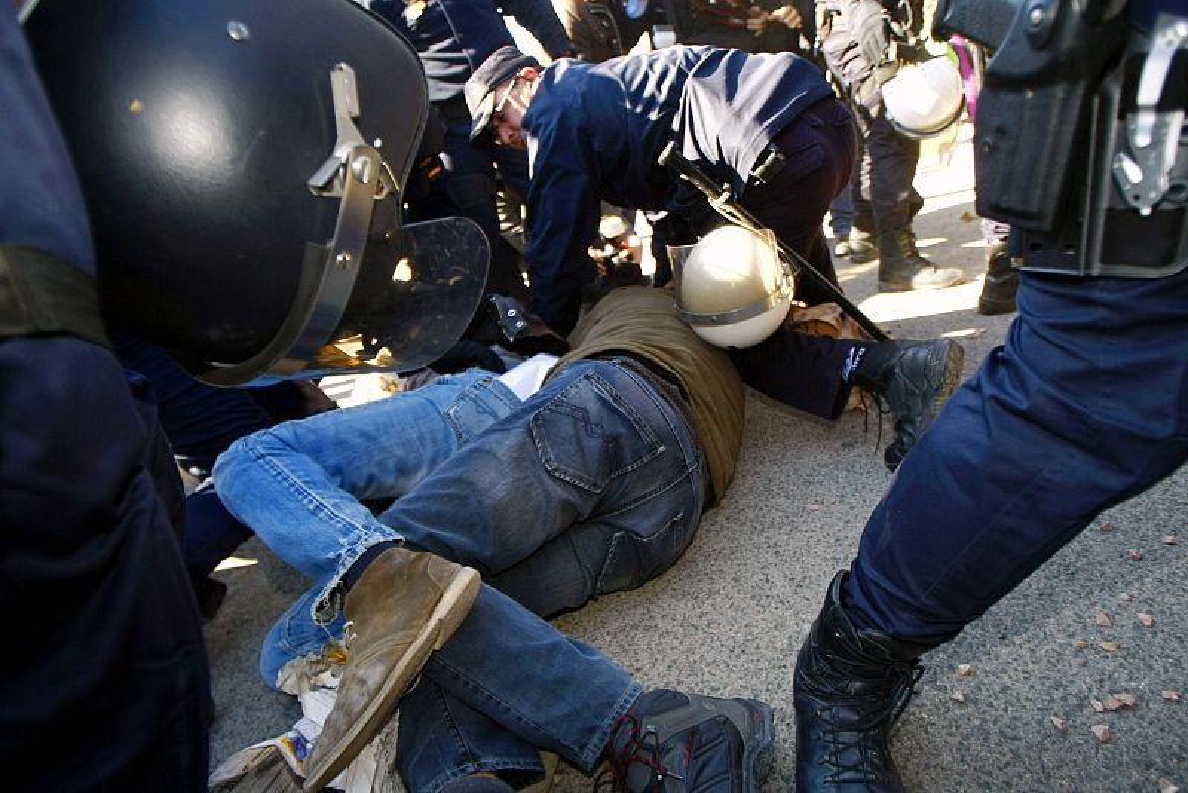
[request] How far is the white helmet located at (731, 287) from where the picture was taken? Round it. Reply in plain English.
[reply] The camera sees the white helmet located at (731, 287) at a depth of 1.8 m.
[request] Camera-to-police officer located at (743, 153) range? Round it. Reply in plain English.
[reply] The range from the camera to the police officer located at (743, 153) is 1.9 m.
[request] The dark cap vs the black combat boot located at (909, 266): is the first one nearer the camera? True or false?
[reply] true
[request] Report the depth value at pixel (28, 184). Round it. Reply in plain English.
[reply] Judging by eye, pixel (28, 184) is 0.8 m from the camera.
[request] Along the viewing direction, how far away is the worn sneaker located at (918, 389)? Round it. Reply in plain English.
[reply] The worn sneaker located at (918, 389) is at a depth of 1.8 m.
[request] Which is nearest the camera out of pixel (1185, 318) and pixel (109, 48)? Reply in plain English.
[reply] Of pixel (1185, 318) and pixel (109, 48), the lower depth value goes to pixel (1185, 318).
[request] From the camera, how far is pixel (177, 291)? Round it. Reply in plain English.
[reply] The distance from the camera to pixel (177, 291) is 1.2 m.
